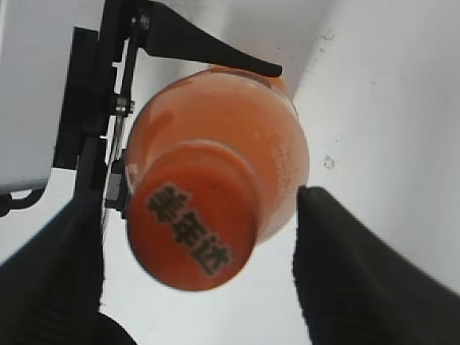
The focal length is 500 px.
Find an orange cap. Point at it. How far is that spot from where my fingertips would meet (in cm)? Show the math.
Where the fingertips would meet: pixel (200, 228), depth ~ 12.1 cm
Orange cap: pixel (194, 213), depth ~ 11.0 cm
Forward = object depth - fingertip depth = 11.0 - 12.1 = -1.1 cm
Right of the fingertips ~ -0.1 cm
Down from the fingertips ~ -0.6 cm
Total distance = sqrt(forward**2 + right**2 + down**2) = sqrt((-1.1)**2 + (-0.1)**2 + (-0.6)**2) = 1.3 cm
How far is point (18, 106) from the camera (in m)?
0.152
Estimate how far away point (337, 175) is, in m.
0.336
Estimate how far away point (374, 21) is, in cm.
31.9
